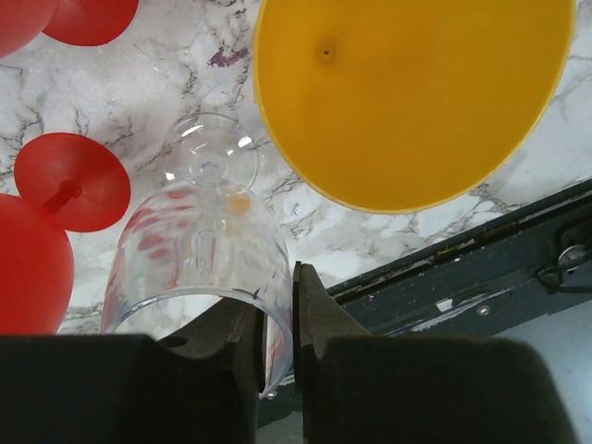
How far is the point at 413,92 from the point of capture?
14.4 cm

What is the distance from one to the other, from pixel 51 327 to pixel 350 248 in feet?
0.740

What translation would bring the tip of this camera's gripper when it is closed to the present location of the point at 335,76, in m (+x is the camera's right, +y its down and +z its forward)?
(0.026, -0.097, 0.040)

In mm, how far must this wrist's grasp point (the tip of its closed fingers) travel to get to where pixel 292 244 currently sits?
158

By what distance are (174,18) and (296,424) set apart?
418mm

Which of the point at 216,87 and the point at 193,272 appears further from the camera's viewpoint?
the point at 216,87

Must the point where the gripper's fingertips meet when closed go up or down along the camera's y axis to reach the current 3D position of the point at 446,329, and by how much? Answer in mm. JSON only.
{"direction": "down", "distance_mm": 90}

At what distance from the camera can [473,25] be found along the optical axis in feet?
0.376

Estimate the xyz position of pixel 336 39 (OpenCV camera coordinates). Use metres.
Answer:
(0.019, -0.096, 0.185)

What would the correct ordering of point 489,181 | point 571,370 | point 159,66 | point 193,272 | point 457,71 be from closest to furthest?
point 193,272 → point 457,71 → point 159,66 → point 489,181 → point 571,370

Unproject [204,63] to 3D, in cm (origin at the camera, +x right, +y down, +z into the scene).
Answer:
(-6.1, -10.5, 23.2)

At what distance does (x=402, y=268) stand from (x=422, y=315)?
0.067 meters

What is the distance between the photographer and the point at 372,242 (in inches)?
12.53

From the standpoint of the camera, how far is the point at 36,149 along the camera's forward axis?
24.0 centimetres

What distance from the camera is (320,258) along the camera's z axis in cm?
31.8

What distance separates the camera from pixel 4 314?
118mm

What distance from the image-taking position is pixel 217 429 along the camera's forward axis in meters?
0.065

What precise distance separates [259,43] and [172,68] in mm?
173

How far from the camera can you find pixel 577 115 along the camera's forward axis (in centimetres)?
28.7

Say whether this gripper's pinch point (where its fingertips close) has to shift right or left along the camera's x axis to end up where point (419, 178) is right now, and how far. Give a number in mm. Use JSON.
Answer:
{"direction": "right", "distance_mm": 46}

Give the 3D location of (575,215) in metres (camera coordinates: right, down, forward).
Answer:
(0.260, -0.011, 0.337)

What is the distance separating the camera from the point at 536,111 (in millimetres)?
102

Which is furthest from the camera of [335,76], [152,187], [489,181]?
[489,181]

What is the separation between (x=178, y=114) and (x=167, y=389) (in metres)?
0.232

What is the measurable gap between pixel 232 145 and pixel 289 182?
0.051 meters

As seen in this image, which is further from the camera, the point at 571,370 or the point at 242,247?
the point at 571,370

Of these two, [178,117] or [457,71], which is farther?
[178,117]
